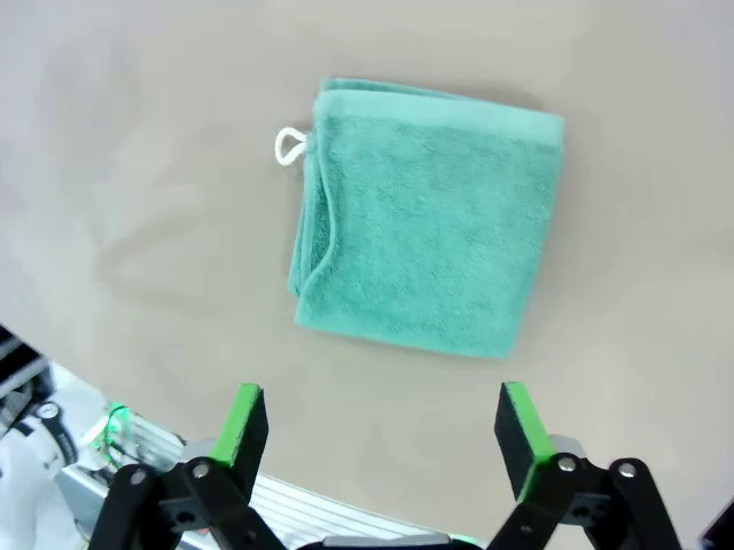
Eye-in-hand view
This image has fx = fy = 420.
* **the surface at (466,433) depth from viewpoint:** 350 millimetres
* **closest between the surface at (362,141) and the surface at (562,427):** The surface at (362,141)
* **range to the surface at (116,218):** 365 millimetres
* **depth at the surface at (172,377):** 412 millimetres
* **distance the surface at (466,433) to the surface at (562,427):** 88 millimetres
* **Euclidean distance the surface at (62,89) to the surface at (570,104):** 493 millimetres
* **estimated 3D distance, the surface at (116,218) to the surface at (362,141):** 272 millimetres
